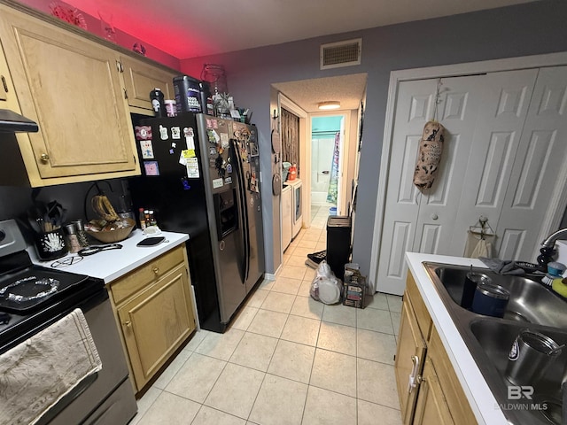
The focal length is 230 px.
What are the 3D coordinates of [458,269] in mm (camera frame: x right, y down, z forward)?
(902, 295, 1160)

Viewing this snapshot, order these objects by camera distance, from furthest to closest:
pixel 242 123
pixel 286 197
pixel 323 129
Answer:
pixel 323 129
pixel 286 197
pixel 242 123

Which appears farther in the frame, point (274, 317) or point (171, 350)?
point (274, 317)

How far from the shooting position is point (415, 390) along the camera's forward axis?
104 cm

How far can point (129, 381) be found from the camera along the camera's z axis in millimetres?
1269

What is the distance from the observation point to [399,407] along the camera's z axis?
1.35 meters

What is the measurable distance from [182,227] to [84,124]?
2.77 ft

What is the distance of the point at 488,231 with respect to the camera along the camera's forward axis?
1.91m

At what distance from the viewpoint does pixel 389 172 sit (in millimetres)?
2041

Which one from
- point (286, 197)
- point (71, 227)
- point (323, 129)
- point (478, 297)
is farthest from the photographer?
point (323, 129)

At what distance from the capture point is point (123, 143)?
153 cm

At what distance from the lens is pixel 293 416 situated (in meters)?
1.31

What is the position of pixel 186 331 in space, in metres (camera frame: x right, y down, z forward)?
(-0.75, 0.92, 1.74)

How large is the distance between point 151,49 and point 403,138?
7.75 feet

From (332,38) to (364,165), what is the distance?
3.53 feet

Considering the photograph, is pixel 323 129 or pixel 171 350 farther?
pixel 323 129

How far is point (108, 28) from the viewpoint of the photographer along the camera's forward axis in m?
1.53

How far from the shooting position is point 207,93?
5.68ft

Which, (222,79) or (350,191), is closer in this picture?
(222,79)

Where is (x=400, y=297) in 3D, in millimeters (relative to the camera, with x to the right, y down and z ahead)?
(1210, 881, 2320)

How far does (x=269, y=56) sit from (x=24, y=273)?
7.50ft

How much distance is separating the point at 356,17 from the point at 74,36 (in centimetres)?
177

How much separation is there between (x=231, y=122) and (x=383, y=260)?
1.94 m
